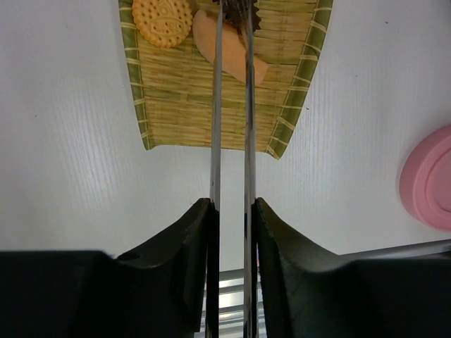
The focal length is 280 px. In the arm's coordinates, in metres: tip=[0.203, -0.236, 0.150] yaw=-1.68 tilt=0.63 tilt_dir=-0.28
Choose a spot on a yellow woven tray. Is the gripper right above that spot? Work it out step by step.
Yellow woven tray: at (171, 80)
Going straight down, the gripper lands at: (216, 155)
Gap right in the image ~ -0.038 m
Gap up in the image ~ 0.071 m
Image right, in the arm's axes = (cos(yaw), sin(yaw)) = (cos(-1.68), sin(-1.68)) = (-0.109, -0.994)
Image up, in the arm's axes = (-sin(yaw), cos(yaw)) = (0.994, -0.109)
Move = gap right * image right + gap up * image up = -0.038 * (-0.109, -0.994) + 0.071 * (0.994, -0.109) = (0.075, 0.030) m
New position = tip + move = (0.203, -0.236) + (0.075, 0.030) = (0.278, -0.206) m
Length of the move = sqrt(0.075**2 + 0.030**2) = 0.081 m
Lined up (within 0.02 m)? 0.081 >= 0.02, so no
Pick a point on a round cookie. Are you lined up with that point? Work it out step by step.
Round cookie: at (163, 21)
Going straight down, the gripper lands at: (216, 155)
Gap right in the image ~ -0.041 m
Gap up in the image ~ 0.116 m
Image right, in the arm's axes = (cos(yaw), sin(yaw)) = (cos(-1.68), sin(-1.68)) = (-0.109, -0.994)
Image up, in the arm's axes = (-sin(yaw), cos(yaw)) = (0.994, -0.109)
Move = gap right * image right + gap up * image up = -0.041 * (-0.109, -0.994) + 0.116 * (0.994, -0.109) = (0.120, 0.028) m
New position = tip + move = (0.203, -0.236) + (0.120, 0.028) = (0.323, -0.208) m
Length of the move = sqrt(0.120**2 + 0.028**2) = 0.123 m
Lined up (within 0.02 m)? 0.123 >= 0.02, so no
